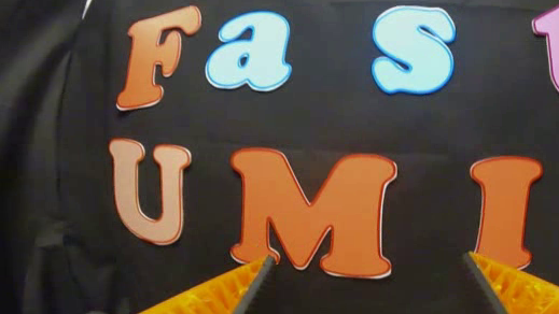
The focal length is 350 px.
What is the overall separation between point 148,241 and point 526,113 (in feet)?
3.308

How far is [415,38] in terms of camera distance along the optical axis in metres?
0.659

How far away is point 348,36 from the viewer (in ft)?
2.345

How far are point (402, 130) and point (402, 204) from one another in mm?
171

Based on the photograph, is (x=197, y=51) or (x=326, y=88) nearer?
(x=326, y=88)

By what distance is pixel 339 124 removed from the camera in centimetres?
71.1

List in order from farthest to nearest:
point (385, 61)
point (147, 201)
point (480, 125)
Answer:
point (147, 201) > point (385, 61) > point (480, 125)

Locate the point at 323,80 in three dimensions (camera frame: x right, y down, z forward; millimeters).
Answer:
(90, -186, 728)

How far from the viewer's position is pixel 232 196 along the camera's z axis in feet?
2.618

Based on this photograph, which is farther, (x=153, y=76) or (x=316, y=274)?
(x=153, y=76)

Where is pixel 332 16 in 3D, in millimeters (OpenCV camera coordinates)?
(107, -361, 731)

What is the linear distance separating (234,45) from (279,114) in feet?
0.757

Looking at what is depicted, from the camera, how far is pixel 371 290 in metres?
0.683

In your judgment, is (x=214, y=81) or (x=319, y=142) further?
(x=214, y=81)

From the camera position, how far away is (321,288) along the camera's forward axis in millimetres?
721

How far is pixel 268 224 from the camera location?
76.0 centimetres

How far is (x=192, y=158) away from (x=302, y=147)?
0.915ft

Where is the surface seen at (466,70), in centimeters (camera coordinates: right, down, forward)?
(37.7, -20.0, 62.4)

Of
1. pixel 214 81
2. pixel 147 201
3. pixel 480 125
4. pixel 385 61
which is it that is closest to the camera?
pixel 480 125

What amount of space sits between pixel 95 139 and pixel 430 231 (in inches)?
38.45

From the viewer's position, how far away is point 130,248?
976 mm

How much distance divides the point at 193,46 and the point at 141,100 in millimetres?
221

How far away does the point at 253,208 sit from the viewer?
770 mm
